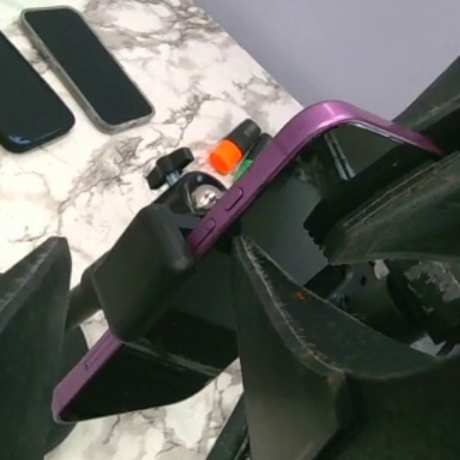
**Question:** With one ping from a sonar on the camera, would it pick up the echo off the purple-edged phone at pixel (109,363) before the one off the glossy dark phone at pixel (112,102)?
**Answer:** yes

**Question:** Of the two upright gridlines in a rule-of-thirds overlay, which one, left or right, is closer to the glossy dark phone at pixel (112,102)?
**Answer:** left

**Question:** Suppose one were moved onto the camera's line of sight to the other, both keeping their distances. Which of the glossy dark phone at pixel (112,102) or the purple-edged phone at pixel (109,363) would do the blocking?
**Answer:** the purple-edged phone

